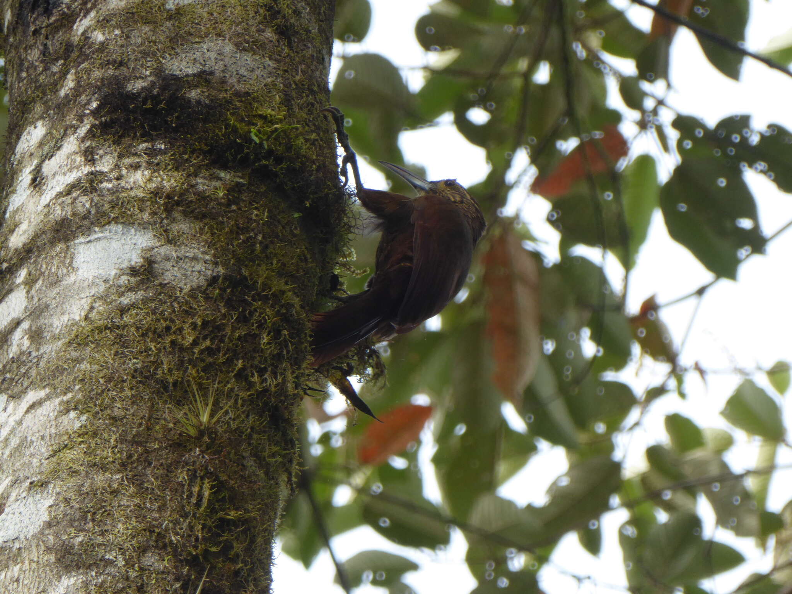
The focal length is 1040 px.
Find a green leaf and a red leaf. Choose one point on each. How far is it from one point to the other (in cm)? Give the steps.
Green leaf: at (470, 425), depth ≈ 90.2 cm
Red leaf: at (512, 313), depth ≈ 89.1 cm
Offset in the image plane ≈ 10.4 cm
Depth offset = 90.2 - 89.1 = 1.1 cm
Straight-line distance = √(offset in the image plane² + depth offset²) = √(10.4² + 1.1²) = 10.5 cm
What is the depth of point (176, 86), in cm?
62.6
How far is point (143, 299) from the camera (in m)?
0.577
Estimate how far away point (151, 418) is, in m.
0.554
